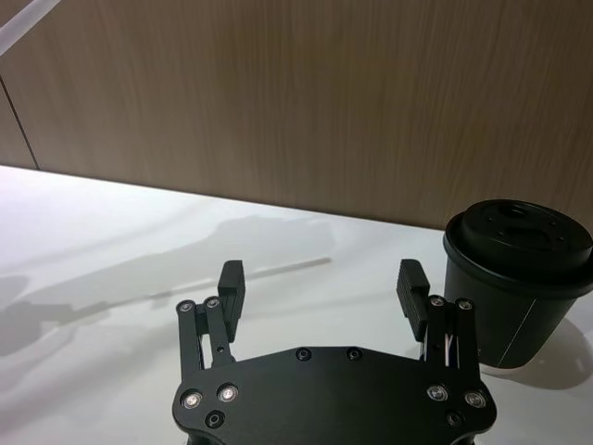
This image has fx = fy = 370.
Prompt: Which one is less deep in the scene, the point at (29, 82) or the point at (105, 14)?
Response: point at (105, 14)

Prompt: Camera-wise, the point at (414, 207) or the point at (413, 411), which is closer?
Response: point at (413, 411)

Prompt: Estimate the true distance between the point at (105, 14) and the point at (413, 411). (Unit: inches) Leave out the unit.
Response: 19.8

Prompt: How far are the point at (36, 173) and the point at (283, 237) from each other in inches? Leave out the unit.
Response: 17.6

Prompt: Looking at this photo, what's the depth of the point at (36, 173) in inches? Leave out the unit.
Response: 22.7

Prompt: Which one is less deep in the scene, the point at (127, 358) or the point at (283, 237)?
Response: point at (127, 358)

